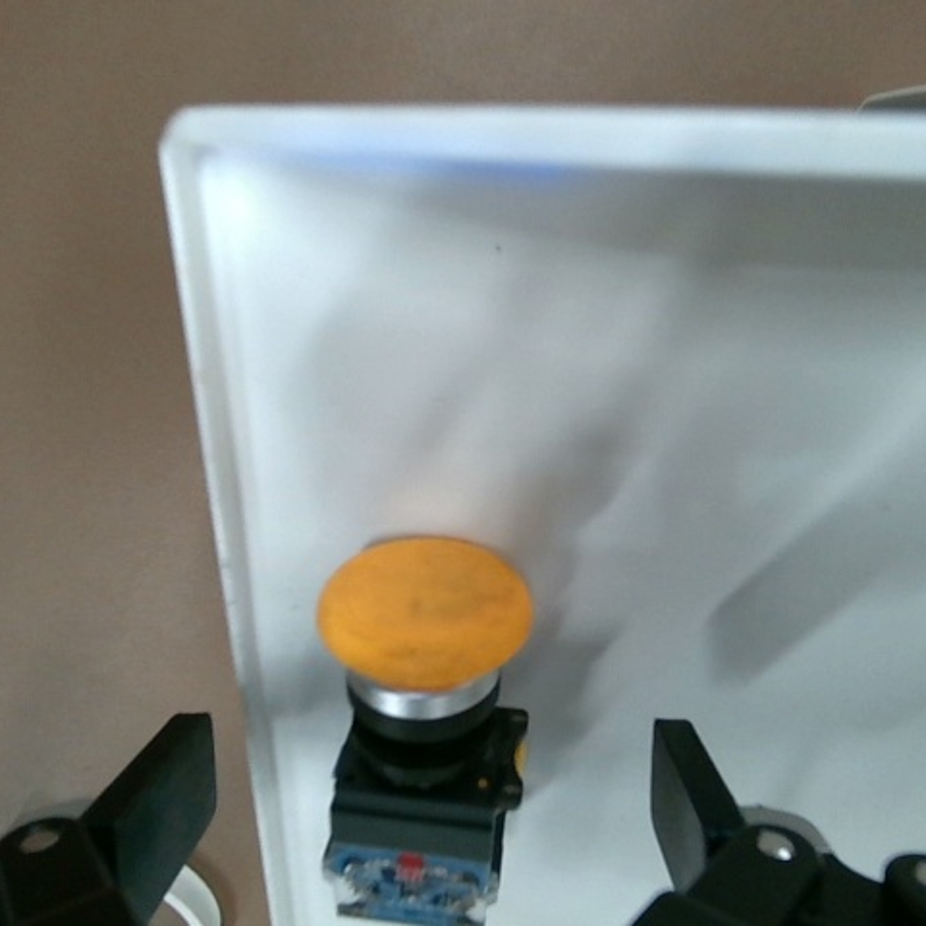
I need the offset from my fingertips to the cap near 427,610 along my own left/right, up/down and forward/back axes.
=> 0.2 cm to the left; 3.0 cm up; 0.4 cm back.
